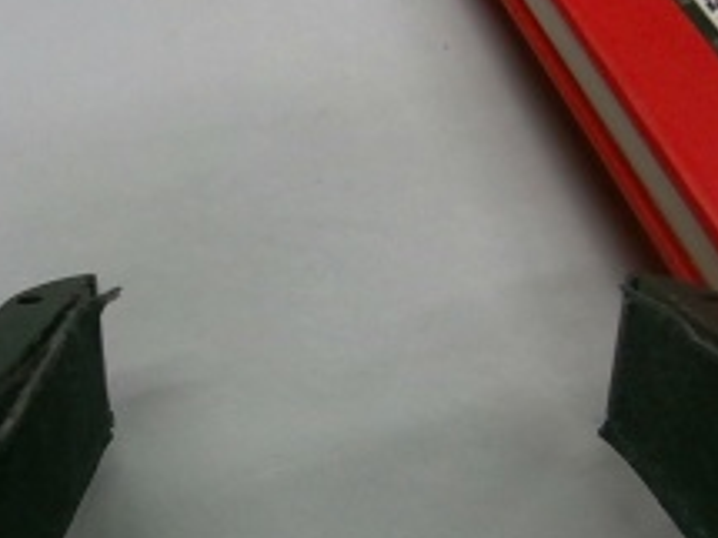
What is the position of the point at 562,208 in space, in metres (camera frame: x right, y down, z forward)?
(0.038, -0.011, 0.139)

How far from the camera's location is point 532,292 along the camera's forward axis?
129 millimetres

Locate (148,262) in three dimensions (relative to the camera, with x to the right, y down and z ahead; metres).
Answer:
(-0.036, -0.001, 0.121)

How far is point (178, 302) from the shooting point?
11.9 centimetres

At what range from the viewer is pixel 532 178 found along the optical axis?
0.463 feet

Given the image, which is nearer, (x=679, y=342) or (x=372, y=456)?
(x=679, y=342)

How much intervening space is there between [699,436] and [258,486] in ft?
0.194

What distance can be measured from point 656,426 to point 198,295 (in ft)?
0.233

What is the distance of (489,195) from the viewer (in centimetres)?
13.8

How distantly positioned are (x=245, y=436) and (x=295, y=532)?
0.016m

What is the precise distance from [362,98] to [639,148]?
0.054 m

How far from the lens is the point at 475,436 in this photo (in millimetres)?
115

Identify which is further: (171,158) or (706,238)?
(171,158)

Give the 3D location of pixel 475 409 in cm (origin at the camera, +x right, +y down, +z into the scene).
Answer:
(1.8, 2.2, 11.7)

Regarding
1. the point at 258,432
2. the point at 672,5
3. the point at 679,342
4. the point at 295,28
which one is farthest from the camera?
the point at 295,28

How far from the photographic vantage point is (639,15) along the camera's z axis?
13.0 centimetres

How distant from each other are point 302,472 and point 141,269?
0.142 ft

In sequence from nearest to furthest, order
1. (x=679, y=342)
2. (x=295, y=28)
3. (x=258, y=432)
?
(x=679, y=342), (x=258, y=432), (x=295, y=28)

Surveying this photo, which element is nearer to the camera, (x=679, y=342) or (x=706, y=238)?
(x=679, y=342)

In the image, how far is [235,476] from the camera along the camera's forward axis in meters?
0.106

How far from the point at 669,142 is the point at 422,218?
4.2cm

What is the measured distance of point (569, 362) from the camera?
123mm

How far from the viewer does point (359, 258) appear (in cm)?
12.8
